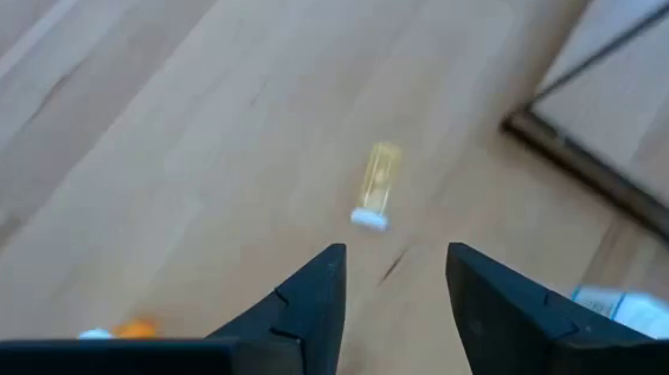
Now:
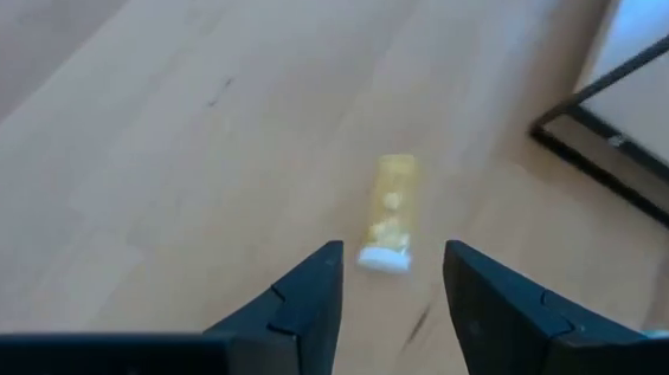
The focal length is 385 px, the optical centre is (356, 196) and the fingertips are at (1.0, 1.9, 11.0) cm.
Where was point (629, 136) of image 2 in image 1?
[570, 135]
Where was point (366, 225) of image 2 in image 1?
[357, 194]
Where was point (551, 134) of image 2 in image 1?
[517, 126]
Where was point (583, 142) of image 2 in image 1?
[542, 135]
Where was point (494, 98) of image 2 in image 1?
[474, 94]
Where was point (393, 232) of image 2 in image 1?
[377, 199]
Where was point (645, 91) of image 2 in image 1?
[595, 96]
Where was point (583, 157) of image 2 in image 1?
[544, 147]
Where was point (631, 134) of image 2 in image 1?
[574, 132]
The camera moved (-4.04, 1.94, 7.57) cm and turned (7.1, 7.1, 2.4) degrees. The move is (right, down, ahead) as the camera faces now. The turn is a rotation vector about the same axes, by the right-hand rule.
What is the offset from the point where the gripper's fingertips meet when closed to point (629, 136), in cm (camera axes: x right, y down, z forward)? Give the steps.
Match in image 1: (570, 135)
Lens distortion: small
Corrected for the turn = (570, 135) rotated by (-7.1, -7.1, -2.4) degrees = (508, 178)
Shift in x = 508 - 629 = -121 px
Pixels from centre = 508 - 356 = 152 px
Depth = (focal length × move right - pixels from centre × move ahead) / shift = (385 × (-4.04) - 152 × 7.57) / (-121) = (-1555.4 - 1150.64) / (-121) = -2706.04 / (-121) = 22.4 cm
Right of the camera ≈ 16.1 cm
Down from the camera ≈ -3.5 cm
From the fingertips = (right, down, depth) - fingertips = (16.1, -3.5, 22.4) - (1.0, 1.9, 11.0) = (15.1, -5.4, 11.4) cm
Would the fingertips close on that exact spot? no
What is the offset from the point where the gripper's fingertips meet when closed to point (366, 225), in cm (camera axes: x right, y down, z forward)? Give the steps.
Match in image 1: (357, 194)
Lens distortion: small
Corrected for the turn = (357, 194) rotated by (-7.1, -7.1, -2.4) degrees = (310, 243)
Shift in x = 310 - 366 = -56 px
Pixels from centre = 310 - 356 = -46 px
Depth = (focal length × move right - pixels from centre × move ahead) / shift = (385 × (-4.04) - (-46) × 7.57) / (-56) = (-1555.4 - (-348.22)) / (-56) = -1207.18 / (-56) = 21.6 cm
Right of the camera = (x - centre x) × depth / focal length = (366 - 356) × 21.6 / 385 = 0.6 cm
Down from the camera = (y - centre y) × depth / focal length = (225 - 196) × 21.6 / 385 = 1.6 cm
From the fingertips = (right, down, depth) - fingertips = (0.6, 1.6, 21.6) - (1.0, 1.9, 11.0) = (-0.4, -0.3, 10.6) cm
Would the fingertips close on that exact spot? no
